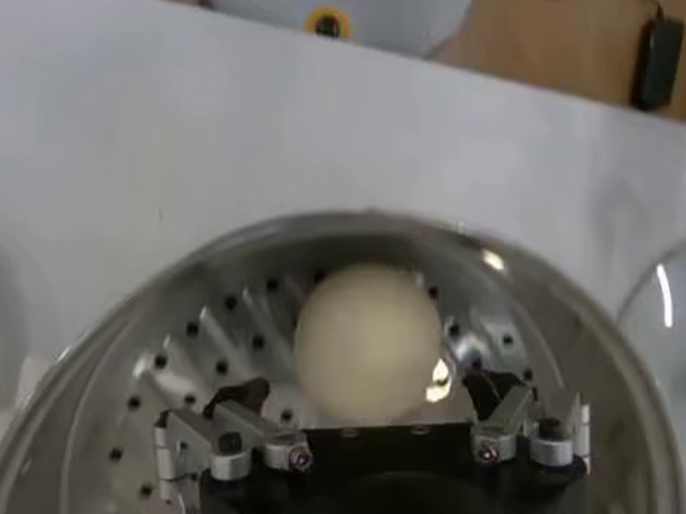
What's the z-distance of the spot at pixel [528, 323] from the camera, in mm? Approximately 272 mm.
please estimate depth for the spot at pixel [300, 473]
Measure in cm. 14.3 cm or so.
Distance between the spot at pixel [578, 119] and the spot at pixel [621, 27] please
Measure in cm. 102.0 cm
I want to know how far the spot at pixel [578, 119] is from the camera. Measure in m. About 0.437 m from the camera.
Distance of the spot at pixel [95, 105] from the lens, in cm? Roughly 36.2 cm.
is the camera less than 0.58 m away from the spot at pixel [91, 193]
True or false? True
